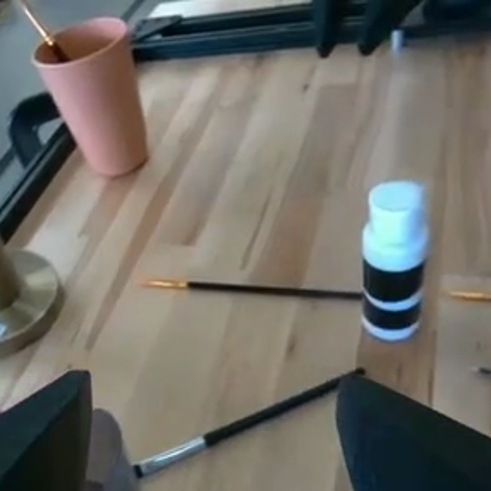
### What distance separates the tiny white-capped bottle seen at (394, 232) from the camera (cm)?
28.2 centimetres

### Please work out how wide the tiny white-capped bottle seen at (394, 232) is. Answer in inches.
1.2 inches

